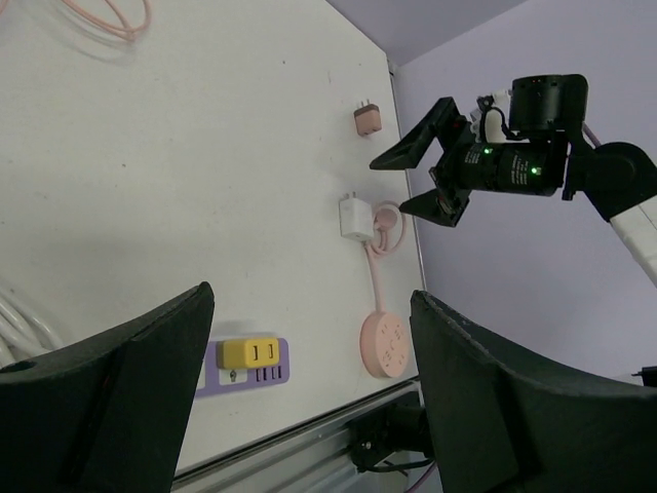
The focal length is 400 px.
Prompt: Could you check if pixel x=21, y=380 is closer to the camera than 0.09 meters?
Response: yes

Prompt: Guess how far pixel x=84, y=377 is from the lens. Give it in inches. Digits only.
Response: 2.8

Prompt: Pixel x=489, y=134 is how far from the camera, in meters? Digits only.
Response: 0.514

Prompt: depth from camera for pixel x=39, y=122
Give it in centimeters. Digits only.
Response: 32.2

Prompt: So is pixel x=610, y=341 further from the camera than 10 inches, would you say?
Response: yes

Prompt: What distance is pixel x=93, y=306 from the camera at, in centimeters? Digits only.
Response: 32.9

